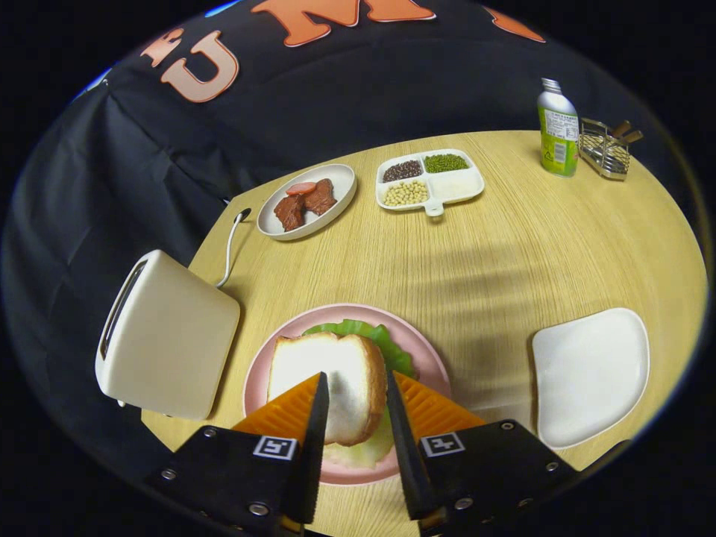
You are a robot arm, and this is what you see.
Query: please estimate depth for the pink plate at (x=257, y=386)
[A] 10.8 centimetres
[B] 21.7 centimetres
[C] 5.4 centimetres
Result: B
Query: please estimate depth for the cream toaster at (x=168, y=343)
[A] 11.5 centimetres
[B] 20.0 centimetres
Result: B
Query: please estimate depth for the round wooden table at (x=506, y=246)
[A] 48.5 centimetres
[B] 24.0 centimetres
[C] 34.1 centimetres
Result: B
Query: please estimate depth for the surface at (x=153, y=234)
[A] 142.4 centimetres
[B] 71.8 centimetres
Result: B
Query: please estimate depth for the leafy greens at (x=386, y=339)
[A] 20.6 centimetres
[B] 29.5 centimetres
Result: A
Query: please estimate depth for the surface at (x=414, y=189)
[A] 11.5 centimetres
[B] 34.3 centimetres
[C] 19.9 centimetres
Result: B
